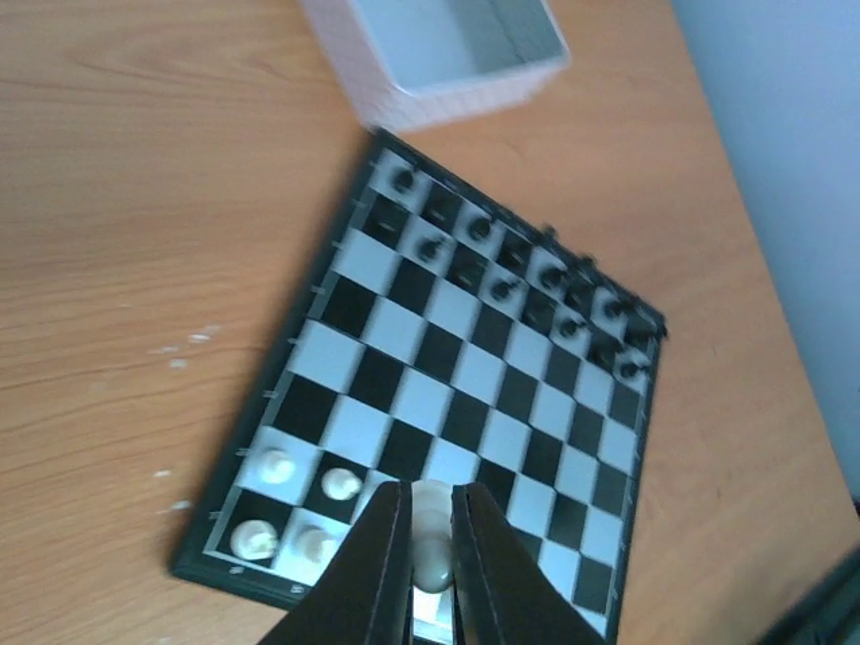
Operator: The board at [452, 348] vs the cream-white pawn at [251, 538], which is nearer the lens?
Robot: Looks like the cream-white pawn.
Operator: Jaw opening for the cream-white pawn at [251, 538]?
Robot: It's about 2.2 centimetres across.
